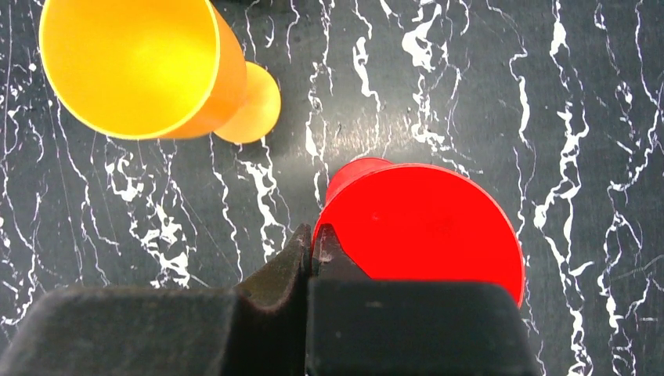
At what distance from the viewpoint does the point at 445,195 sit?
0.531 feet

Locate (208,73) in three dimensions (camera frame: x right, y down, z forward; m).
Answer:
(-0.091, -0.087, 0.248)

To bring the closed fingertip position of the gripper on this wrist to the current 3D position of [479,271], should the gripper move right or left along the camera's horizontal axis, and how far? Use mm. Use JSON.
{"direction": "right", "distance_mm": 74}

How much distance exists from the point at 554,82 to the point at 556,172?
0.270ft

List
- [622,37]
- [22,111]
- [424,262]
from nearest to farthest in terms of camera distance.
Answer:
[424,262] → [622,37] → [22,111]

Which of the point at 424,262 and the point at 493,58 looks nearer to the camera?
the point at 424,262

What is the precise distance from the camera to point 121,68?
19.2 cm

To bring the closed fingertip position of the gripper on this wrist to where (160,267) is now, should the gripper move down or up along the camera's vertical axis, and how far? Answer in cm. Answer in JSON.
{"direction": "down", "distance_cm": 5.7}

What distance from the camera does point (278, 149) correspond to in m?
0.319

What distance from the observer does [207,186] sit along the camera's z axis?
12.73 inches

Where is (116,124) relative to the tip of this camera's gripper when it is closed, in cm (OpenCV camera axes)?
(-9.8, -5.0, 1.5)

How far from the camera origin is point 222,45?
6.00 inches

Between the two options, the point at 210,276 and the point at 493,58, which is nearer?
the point at 493,58

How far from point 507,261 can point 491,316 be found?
4.93 inches

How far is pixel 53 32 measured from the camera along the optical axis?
15.5 cm

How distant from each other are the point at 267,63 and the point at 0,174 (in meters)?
0.283

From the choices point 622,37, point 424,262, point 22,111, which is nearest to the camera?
point 424,262

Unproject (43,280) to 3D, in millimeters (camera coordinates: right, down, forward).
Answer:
(-289, 89, 336)

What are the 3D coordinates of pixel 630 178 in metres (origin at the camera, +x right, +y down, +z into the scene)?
(0.277, -0.012, 0.311)

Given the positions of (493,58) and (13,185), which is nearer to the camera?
(493,58)

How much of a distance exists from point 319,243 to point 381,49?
9.72 inches

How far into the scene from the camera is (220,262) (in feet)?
1.080

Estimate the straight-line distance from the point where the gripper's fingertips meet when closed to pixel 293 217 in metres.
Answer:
0.177

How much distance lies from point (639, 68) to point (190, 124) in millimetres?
381

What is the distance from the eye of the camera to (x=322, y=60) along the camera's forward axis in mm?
311

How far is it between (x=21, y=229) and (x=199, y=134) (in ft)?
0.940

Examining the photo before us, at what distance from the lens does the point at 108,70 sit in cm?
18.3
